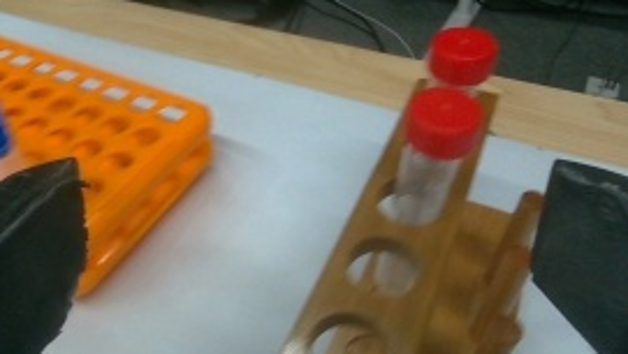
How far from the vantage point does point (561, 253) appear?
88 millimetres

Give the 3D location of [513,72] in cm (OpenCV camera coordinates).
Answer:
(55.3, -29.4, 146.7)

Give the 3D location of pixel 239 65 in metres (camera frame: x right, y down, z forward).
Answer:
(-0.065, -0.097, 0.432)

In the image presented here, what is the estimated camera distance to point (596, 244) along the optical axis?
0.081 metres

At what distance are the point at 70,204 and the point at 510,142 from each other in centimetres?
30.3

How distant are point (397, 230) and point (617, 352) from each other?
0.096m

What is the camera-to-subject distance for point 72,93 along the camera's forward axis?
294mm

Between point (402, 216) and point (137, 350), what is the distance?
5.60 inches

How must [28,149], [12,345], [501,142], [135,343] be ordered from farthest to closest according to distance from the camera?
[501,142] > [28,149] > [135,343] > [12,345]

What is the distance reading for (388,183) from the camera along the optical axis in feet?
0.623

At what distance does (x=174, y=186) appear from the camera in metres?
0.278

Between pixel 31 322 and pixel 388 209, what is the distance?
23.9 centimetres

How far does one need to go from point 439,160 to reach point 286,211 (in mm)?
154

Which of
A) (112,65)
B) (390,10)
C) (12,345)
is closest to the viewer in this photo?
(12,345)

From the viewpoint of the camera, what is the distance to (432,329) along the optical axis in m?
0.225

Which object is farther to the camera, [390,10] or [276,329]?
[390,10]

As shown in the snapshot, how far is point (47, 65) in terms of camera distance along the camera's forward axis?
0.328 meters

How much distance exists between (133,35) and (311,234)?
0.310 meters

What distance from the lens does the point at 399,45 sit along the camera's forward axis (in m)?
1.597

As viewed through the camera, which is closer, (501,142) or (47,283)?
(47,283)

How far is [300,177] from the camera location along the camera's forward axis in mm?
311

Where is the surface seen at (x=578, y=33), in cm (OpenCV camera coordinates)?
(79.5, -43.9, 160.1)

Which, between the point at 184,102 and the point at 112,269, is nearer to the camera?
the point at 112,269
